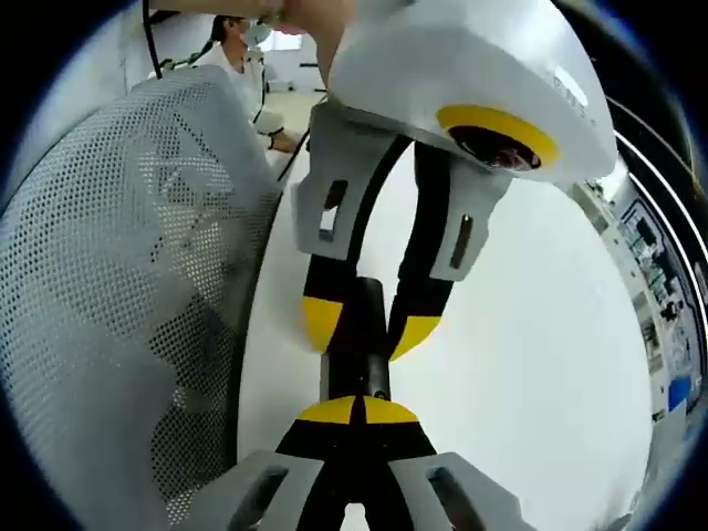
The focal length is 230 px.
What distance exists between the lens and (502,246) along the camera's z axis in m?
0.268

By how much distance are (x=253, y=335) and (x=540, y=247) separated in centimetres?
42.3

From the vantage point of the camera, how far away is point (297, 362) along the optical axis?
0.146 m

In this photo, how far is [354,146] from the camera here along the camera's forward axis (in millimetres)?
76

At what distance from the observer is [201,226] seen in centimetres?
15.0

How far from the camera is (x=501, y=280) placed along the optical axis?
0.232 metres

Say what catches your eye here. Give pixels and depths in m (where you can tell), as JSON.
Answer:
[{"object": "remote", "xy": [356, 343], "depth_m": 0.150}, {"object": "person", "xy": [238, 50]}]

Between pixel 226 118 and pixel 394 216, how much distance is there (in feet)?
0.644

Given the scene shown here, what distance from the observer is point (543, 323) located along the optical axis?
214 mm

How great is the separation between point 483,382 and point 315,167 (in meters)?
0.199

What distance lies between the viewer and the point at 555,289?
256mm

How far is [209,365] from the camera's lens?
143 millimetres

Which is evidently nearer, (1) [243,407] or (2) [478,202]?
(2) [478,202]

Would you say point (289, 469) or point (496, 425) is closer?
point (289, 469)

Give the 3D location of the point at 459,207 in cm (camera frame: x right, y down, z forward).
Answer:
(4.6, -3.2, 9.2)

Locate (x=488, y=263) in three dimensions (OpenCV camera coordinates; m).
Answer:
(0.155, -0.020, 0.241)

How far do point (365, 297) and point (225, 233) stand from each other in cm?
12.8

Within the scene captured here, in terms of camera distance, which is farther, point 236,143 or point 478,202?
point 236,143
